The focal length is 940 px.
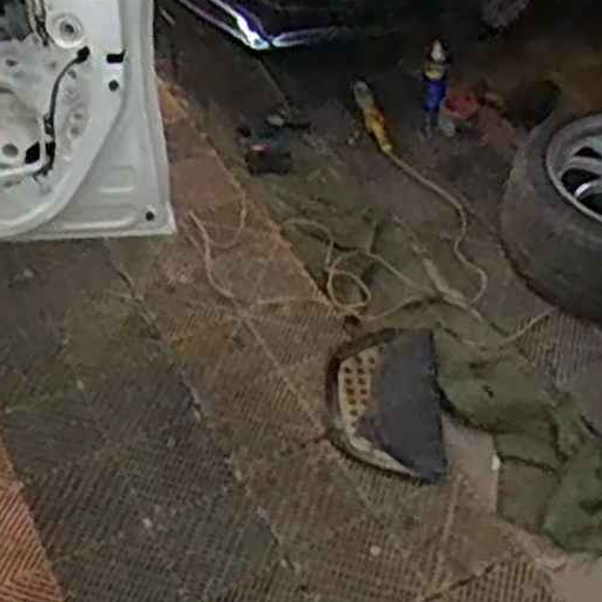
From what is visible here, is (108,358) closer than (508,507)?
No

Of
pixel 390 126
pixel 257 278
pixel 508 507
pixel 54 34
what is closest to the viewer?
pixel 54 34

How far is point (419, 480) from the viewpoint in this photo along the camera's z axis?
6.005ft

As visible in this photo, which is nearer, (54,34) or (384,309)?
(54,34)

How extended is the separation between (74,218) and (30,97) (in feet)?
0.963

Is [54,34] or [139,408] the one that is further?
[139,408]

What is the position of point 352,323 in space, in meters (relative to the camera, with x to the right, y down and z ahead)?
(0.118, 0.053, 2.141)

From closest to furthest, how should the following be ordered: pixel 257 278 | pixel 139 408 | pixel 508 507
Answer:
pixel 508 507 → pixel 139 408 → pixel 257 278

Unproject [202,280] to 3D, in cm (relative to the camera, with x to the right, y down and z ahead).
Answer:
(-23.7, -4.7, 224.0)

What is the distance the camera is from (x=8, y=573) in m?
1.700

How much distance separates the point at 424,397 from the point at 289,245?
530 millimetres

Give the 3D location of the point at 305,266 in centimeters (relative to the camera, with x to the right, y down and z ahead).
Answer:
(1.1, -8.0, 224.4)

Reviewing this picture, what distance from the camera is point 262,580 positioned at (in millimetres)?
1689

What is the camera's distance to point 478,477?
71.65 inches

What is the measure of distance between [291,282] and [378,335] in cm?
24.6

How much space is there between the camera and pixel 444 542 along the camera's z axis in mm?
1729

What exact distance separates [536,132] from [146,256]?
101.0 centimetres

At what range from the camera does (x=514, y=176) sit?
7.363ft

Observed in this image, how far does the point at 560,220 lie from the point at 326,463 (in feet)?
2.267

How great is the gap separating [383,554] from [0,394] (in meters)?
0.916

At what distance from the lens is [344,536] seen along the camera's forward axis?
1.750 m

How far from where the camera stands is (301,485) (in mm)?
1828

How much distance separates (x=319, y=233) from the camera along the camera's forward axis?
2.306 m
